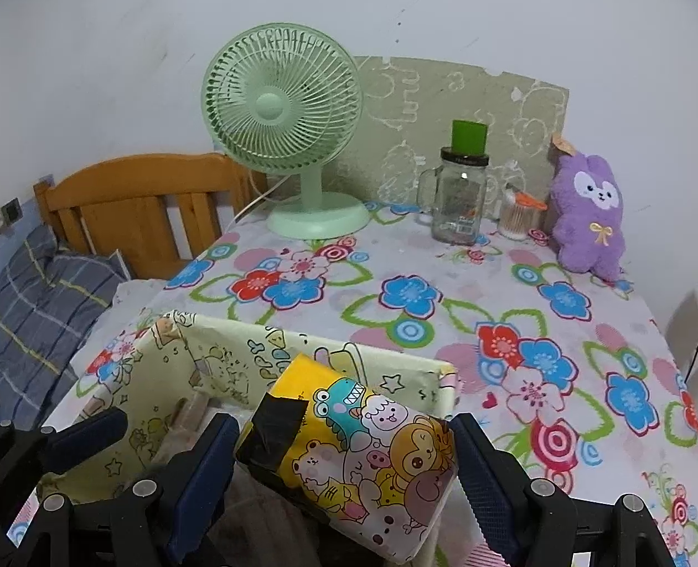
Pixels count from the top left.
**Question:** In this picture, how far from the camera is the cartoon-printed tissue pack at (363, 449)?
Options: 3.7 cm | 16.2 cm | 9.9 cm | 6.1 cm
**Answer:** 9.9 cm

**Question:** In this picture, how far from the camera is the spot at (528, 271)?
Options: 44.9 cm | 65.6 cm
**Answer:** 44.9 cm

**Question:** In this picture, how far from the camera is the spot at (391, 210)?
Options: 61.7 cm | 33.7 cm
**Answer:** 61.7 cm

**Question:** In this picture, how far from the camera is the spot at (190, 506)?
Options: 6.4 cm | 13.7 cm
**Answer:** 6.4 cm

